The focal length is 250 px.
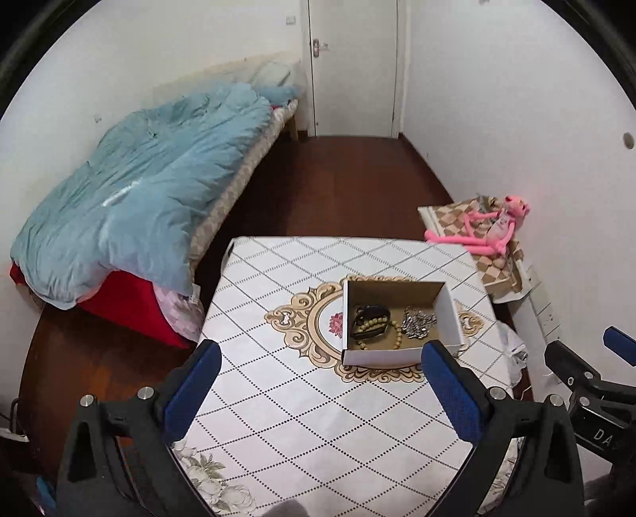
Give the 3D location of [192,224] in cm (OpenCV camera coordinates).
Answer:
(-31.1, -11.1, 53.0)

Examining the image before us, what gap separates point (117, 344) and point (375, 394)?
3.696ft

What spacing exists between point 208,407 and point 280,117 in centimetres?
155.5

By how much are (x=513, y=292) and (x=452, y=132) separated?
3.393ft

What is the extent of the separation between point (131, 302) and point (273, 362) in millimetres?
487

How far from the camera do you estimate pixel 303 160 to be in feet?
5.976

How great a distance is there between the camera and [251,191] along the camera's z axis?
5.024 ft

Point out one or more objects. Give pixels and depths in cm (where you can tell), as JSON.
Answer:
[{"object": "closed door", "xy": [354, 68], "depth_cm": 165.4}, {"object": "black band", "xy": [370, 314]}, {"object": "patterned table", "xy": [302, 414], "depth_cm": 31.4}, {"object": "blue quilt", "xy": [139, 199], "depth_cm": 43.5}, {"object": "open white cardboard box", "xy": [451, 314], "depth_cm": 34.4}, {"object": "tan bead bracelet", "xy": [392, 340]}]

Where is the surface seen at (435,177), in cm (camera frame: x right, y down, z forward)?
(82.3, -66.0, 151.0)

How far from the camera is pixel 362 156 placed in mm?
1864

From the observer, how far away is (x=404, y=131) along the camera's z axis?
2.052 meters

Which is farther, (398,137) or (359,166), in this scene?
(398,137)

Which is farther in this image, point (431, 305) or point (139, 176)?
point (139, 176)

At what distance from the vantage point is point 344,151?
1947 mm

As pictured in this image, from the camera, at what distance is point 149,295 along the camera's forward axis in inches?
19.59

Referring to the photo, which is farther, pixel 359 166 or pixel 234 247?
pixel 359 166

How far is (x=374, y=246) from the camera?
532 mm

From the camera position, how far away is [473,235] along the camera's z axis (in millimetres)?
859
